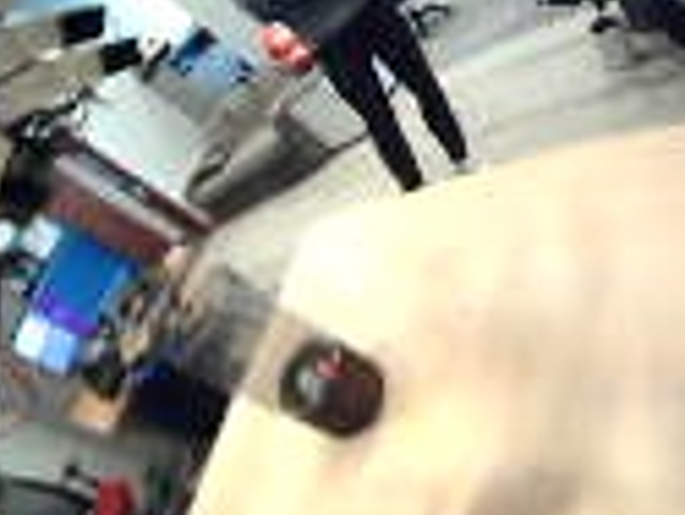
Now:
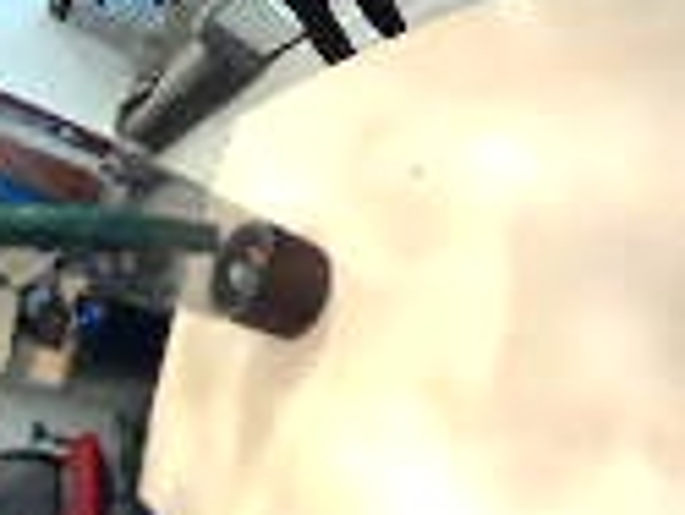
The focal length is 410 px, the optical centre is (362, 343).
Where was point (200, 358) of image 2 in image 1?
[254, 445]
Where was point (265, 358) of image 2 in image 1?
[315, 456]
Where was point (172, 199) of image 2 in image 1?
[265, 316]
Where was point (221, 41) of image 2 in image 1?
[292, 129]
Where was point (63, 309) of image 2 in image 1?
[119, 363]
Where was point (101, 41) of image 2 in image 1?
[181, 108]
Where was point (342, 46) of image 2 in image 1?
[402, 153]
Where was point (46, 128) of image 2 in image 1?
[120, 184]
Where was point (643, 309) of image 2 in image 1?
[648, 449]
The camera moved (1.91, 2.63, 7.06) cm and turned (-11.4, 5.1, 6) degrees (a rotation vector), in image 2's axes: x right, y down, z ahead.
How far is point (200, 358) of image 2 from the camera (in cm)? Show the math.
In image 1: (254, 445)
Lens distortion: too large to triangulate
Estimated depth ≈ 60.5 cm
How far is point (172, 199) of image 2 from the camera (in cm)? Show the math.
In image 1: (265, 316)
Lens distortion: too large to triangulate
Estimated depth ≈ 31.9 cm
